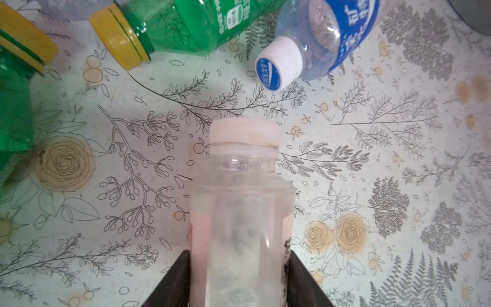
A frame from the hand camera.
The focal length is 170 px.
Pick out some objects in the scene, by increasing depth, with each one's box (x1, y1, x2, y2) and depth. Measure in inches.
1. green plastic bottle: [89, 0, 285, 70]; 4.0 in
2. water bottle: [256, 0, 400, 91]; 4.9 in

